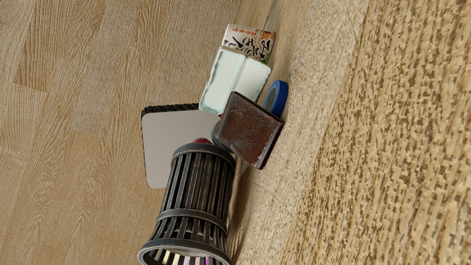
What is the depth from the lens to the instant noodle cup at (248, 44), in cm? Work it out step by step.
Edges: (224, 33), (272, 49)
Real size across the view: about 13.4 cm
Apparent size = sqrt((272 - 224)^2 + (49 - 33)^2) = 51 px
Focal length: about 340 px
Depth = focal length * real size / apparent size = 340 * 13.4 / 51 = 89.3 cm
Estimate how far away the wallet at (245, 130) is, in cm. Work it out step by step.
Edges: (221, 116), (274, 145)
Real size across the view: about 10.7 cm
Apparent size = sqrt((274 - 221)^2 + (145 - 116)^2) = 60 px
Depth = focal length * real size / apparent size = 340 * 10.7 / 60 = 60.6 cm
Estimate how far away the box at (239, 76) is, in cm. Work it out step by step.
Edges: (240, 50), (217, 114)
Real size across the view: about 17.0 cm
Apparent size = sqrt((240 - 217)^2 + (114 - 50)^2) = 68 px
Depth = focal length * real size / apparent size = 340 * 17.0 / 68 = 85.0 cm
